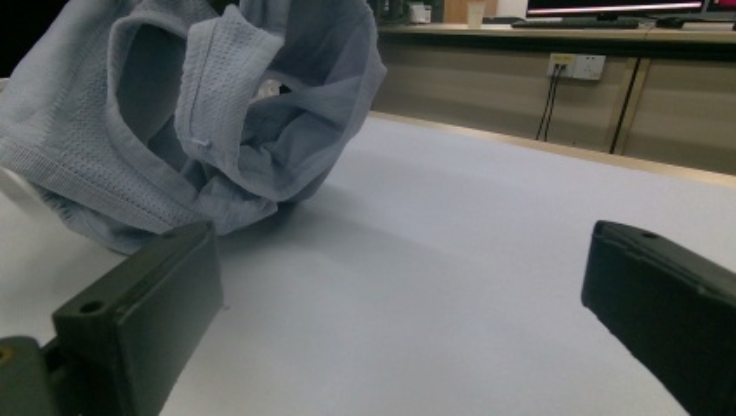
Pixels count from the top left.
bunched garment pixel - (198, 113)
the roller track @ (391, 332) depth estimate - Not in view.
